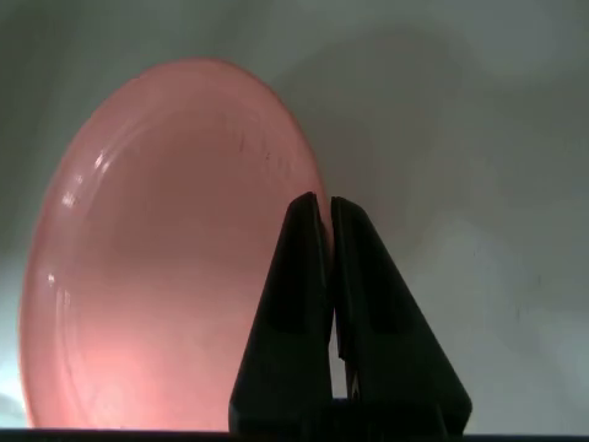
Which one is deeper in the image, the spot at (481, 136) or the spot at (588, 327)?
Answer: the spot at (481, 136)
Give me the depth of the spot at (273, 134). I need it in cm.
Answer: about 15 centimeters
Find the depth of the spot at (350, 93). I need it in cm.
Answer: about 19 centimeters
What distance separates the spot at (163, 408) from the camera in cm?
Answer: about 17 centimeters
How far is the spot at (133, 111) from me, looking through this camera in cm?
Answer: about 18 centimeters
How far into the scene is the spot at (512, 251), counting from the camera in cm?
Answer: about 19 centimeters
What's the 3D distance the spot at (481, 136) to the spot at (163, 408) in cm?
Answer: about 21 centimeters
